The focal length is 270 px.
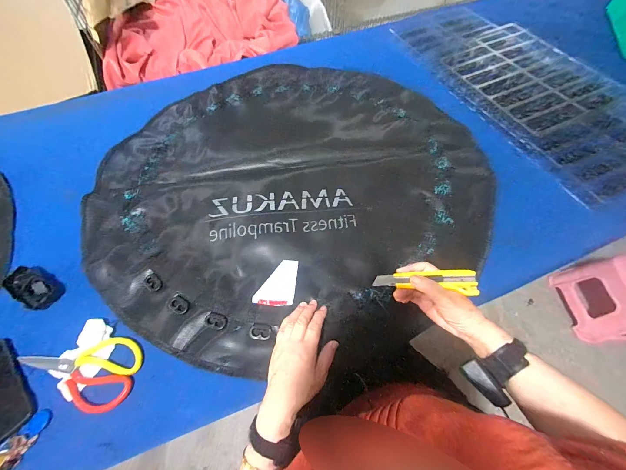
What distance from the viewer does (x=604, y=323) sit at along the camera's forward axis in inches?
41.85

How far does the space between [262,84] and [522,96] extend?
0.75 metres

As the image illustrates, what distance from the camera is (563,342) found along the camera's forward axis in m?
1.11

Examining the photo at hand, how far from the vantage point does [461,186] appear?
2.019 ft

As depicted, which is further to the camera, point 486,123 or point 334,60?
point 334,60

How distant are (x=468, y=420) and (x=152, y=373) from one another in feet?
1.55

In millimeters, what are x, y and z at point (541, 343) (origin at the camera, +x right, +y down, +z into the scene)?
(974, 461, 1155)

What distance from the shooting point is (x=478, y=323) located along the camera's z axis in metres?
0.43

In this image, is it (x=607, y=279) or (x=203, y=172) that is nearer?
(x=203, y=172)

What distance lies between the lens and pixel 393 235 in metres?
0.58

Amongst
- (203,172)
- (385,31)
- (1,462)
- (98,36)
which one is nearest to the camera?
(1,462)

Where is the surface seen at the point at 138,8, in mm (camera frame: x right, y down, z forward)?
(-999, -1292, 1550)

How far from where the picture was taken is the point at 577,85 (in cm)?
74.0

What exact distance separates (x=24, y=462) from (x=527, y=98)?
126.6cm

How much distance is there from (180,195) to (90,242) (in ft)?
0.67

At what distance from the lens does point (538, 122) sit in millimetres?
667

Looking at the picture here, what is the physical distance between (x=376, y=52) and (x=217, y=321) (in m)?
1.06

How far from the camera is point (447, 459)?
244 millimetres

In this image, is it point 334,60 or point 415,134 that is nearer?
point 415,134

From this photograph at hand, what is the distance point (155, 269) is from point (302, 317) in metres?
0.32

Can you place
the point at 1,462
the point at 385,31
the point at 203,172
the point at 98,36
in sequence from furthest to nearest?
1. the point at 98,36
2. the point at 385,31
3. the point at 203,172
4. the point at 1,462

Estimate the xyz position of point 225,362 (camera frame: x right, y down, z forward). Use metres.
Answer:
(-0.151, 0.222, 0.470)

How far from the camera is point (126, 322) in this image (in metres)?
0.50
